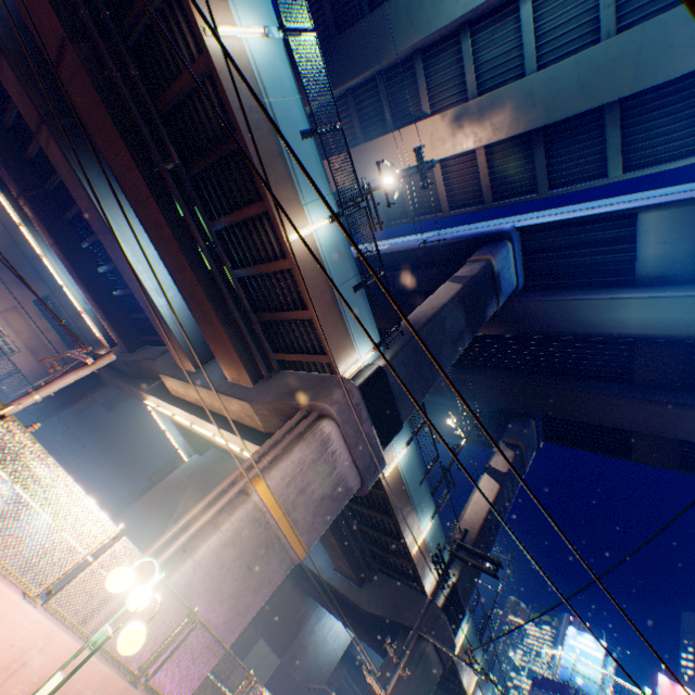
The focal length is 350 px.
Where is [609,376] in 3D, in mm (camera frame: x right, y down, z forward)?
(17193, 1887, 22781)

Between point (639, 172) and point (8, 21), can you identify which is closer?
point (8, 21)

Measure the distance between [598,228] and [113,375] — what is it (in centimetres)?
3444

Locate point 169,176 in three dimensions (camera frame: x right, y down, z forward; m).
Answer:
(-5.49, -5.29, 10.75)

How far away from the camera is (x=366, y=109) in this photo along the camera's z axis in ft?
73.2

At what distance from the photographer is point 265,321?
13.9 m

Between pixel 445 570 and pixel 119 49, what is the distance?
1930 cm

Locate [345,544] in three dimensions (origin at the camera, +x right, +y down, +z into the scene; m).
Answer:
(-0.09, 10.38, 18.30)

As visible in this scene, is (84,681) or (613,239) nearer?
(84,681)

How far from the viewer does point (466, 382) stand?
28.6 metres

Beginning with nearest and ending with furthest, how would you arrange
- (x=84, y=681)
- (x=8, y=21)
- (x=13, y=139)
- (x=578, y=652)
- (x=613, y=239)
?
(x=84, y=681) < (x=8, y=21) < (x=613, y=239) < (x=13, y=139) < (x=578, y=652)

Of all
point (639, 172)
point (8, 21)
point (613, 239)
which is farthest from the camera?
point (613, 239)

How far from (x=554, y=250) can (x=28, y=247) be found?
4888cm

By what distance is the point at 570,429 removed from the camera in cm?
2688

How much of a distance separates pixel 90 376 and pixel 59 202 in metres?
16.1

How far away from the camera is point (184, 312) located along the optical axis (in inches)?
664

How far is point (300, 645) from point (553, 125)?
114 ft

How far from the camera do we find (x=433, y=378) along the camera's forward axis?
15.6m

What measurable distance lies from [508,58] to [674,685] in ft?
144

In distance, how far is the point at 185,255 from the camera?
38.0ft

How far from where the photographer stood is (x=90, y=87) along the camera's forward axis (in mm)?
9727

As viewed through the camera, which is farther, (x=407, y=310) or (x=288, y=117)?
(x=407, y=310)

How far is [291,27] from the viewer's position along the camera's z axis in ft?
32.0
